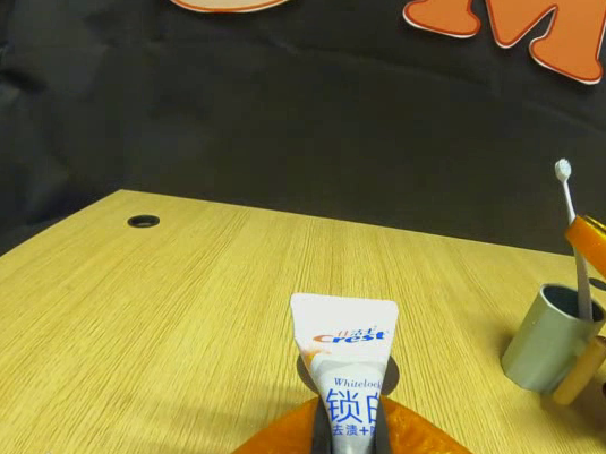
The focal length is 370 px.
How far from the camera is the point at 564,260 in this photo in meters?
0.65

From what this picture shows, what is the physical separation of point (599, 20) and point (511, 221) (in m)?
0.52

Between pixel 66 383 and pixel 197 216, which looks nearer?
pixel 66 383

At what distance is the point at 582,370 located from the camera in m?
0.23

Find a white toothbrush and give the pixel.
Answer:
(563, 172)

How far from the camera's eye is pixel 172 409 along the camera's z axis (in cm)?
23.7

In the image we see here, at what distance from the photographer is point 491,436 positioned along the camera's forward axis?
226 millimetres

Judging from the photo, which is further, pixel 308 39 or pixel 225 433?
pixel 308 39

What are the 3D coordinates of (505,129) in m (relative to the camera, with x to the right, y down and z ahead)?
(0.361, -0.208, 0.564)

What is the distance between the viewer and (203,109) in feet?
2.06

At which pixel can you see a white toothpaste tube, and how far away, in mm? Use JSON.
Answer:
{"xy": [343, 357], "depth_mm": 135}

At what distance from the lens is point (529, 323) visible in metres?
0.29

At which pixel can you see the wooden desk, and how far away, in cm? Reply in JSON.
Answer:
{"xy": [92, 362], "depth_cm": 26.5}

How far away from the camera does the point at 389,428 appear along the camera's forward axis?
0.348 feet

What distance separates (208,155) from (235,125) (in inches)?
3.42

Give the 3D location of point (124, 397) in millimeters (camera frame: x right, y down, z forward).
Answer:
(-149, 151, 236)

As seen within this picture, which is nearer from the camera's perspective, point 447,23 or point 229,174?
point 447,23

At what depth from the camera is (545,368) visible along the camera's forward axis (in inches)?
10.58

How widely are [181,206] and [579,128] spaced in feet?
2.58

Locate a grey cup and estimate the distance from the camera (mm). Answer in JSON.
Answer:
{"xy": [547, 342], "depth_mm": 268}

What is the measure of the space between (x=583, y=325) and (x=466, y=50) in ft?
1.69
